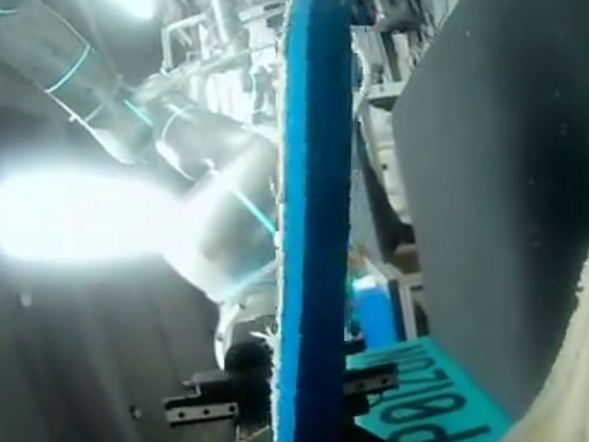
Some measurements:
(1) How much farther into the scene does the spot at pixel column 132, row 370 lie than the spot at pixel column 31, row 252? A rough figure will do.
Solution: 1.1 m
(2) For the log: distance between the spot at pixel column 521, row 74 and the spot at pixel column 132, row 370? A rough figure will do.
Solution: 4.1 m
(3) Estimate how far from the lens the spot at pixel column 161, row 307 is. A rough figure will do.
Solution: 4.3 m
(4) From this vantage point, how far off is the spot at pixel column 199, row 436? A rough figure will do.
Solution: 3.9 m
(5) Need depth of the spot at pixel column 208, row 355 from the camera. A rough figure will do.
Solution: 5.2 m
